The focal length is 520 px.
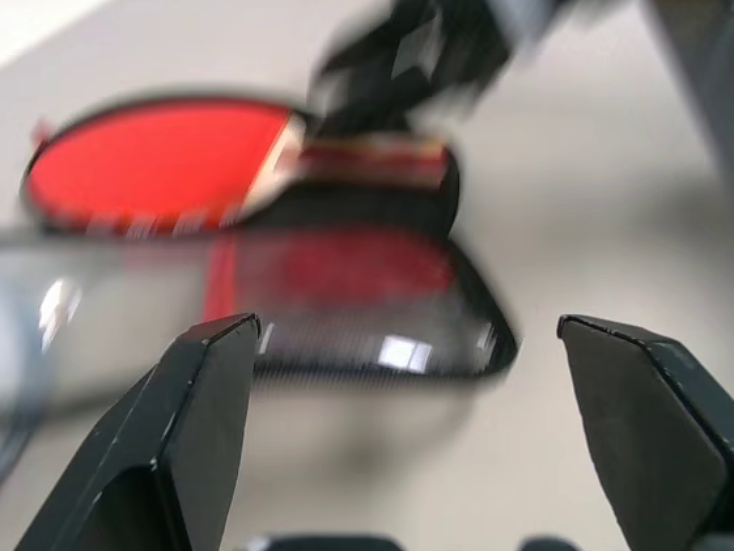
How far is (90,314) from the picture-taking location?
10.06 inches

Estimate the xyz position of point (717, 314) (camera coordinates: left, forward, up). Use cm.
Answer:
(-15.6, 22.7, -1.8)

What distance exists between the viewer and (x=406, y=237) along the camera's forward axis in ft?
0.826

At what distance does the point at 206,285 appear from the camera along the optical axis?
0.844ft

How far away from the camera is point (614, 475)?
0.081 m

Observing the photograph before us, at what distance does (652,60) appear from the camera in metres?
0.394

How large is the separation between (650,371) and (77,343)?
0.247 metres

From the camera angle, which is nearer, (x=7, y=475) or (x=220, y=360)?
(x=220, y=360)

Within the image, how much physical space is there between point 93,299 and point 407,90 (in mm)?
190

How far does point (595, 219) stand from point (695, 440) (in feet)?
0.756

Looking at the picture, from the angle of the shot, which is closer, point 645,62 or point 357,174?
point 357,174

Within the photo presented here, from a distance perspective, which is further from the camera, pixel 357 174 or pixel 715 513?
pixel 357 174

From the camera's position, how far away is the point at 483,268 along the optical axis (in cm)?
25.3

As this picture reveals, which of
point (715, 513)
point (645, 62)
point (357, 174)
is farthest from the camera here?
point (645, 62)

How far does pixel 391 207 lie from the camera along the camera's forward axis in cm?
26.7

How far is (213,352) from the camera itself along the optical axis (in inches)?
3.05

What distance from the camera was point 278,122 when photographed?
35.0 cm

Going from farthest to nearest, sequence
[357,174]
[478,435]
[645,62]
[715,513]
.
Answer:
[645,62]
[357,174]
[478,435]
[715,513]

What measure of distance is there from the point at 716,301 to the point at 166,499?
25.1cm

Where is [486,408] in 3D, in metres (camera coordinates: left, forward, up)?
(-0.047, 0.202, -0.052)

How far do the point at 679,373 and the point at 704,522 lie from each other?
1.9 cm

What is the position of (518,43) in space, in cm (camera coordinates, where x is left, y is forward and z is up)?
(-7.0, 23.9, 10.7)
